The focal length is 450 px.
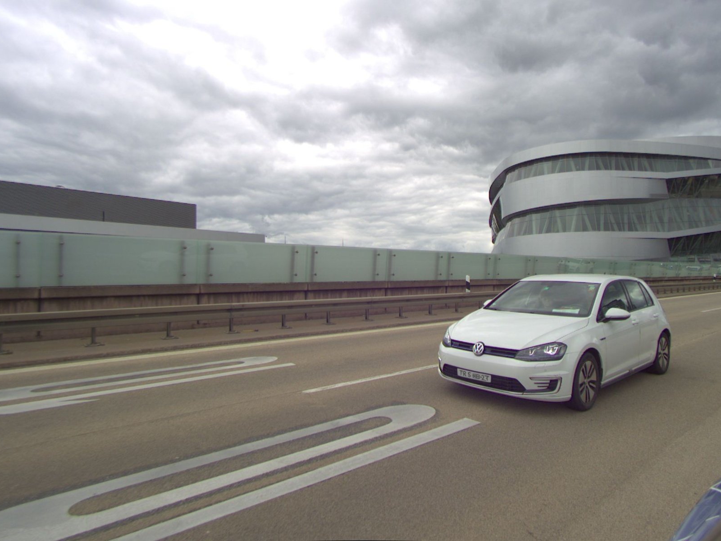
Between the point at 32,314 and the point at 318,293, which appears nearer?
the point at 32,314

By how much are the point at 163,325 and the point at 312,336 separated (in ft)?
10.8

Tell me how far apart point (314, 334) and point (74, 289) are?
486 cm

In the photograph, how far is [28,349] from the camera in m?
7.69

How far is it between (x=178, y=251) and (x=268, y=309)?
2.39 metres

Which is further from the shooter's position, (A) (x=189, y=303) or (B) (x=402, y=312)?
(B) (x=402, y=312)

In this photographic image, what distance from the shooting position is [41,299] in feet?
28.0

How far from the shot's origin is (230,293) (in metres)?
11.0

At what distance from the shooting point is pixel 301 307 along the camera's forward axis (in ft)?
35.2

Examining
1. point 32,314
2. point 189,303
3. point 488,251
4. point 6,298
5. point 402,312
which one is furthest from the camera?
point 488,251

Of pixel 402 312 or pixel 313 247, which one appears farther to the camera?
pixel 402 312

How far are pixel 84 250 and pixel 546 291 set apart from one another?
8739mm

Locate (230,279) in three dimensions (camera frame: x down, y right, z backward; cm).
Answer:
(21, -318, -1095)

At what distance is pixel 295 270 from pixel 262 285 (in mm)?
1122

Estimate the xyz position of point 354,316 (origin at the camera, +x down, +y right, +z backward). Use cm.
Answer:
(127, -17, -1288)

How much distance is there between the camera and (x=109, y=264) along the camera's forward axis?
9324 mm

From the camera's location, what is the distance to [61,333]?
881cm

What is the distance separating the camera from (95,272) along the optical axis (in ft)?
30.1

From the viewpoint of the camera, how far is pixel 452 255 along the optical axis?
1634 cm

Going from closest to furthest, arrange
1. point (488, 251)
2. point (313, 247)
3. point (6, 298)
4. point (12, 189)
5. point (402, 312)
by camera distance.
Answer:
point (6, 298), point (313, 247), point (402, 312), point (488, 251), point (12, 189)

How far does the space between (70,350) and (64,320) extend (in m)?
0.53

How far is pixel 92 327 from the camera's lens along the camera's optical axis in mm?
9090

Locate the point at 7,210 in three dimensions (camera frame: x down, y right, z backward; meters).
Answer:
(-7.28, -44.52, -56.94)
